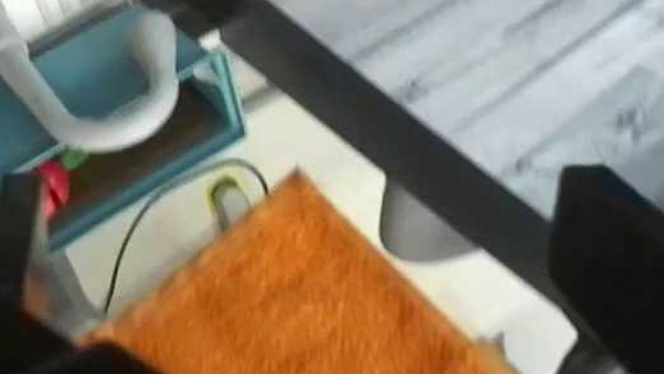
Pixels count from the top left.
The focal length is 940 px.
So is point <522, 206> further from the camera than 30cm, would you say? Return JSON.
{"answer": true}
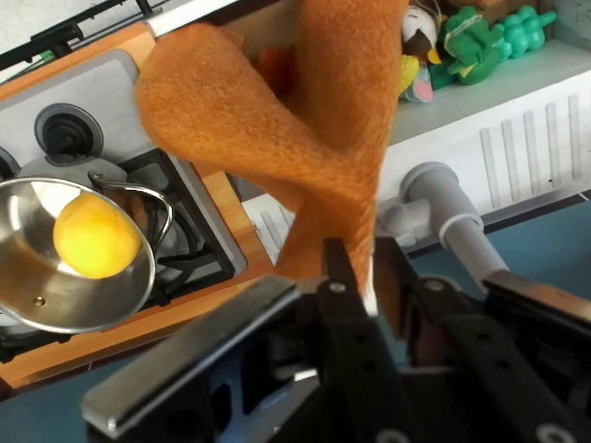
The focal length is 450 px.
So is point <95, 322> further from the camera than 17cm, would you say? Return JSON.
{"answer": true}
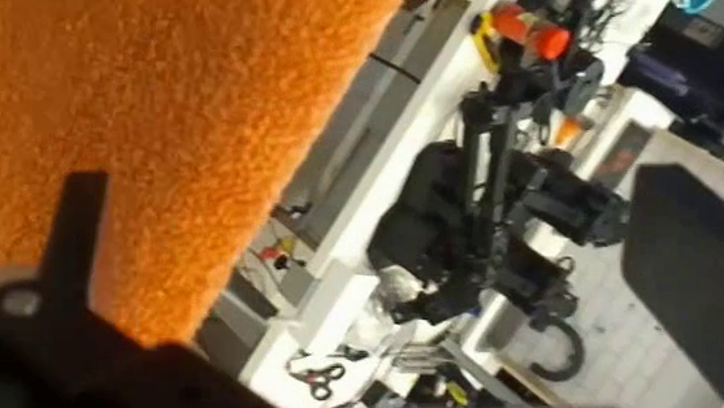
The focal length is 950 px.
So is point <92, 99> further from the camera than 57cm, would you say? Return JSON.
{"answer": false}
